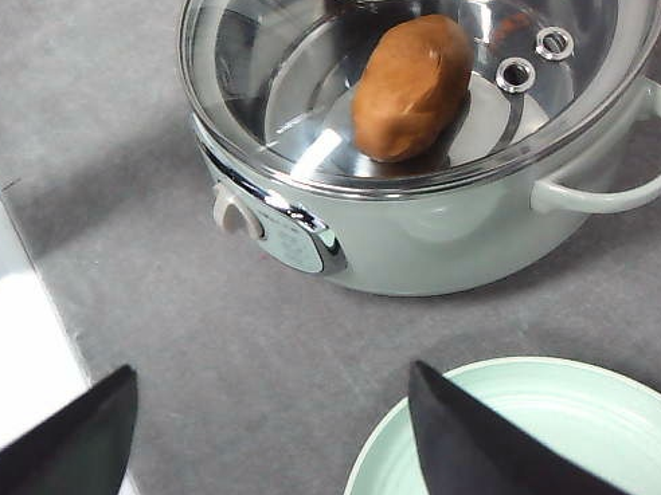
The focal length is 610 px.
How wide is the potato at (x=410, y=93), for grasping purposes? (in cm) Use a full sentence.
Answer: Width-wise, the potato at (x=410, y=93) comes in at 5.9 cm.
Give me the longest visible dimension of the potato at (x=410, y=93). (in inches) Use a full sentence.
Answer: The estimate for the length of the potato at (x=410, y=93) is 3.5 in.
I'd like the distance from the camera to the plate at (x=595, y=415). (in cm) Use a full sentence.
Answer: From where the picture was taken, the plate at (x=595, y=415) is about 31.8 cm away.
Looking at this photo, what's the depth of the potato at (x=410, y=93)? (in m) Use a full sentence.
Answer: The potato at (x=410, y=93) lies at roughly 0.327 m from the camera.
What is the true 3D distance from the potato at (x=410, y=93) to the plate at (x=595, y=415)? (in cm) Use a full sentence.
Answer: The potato at (x=410, y=93) and the plate at (x=595, y=415) are 19.5 cm apart.
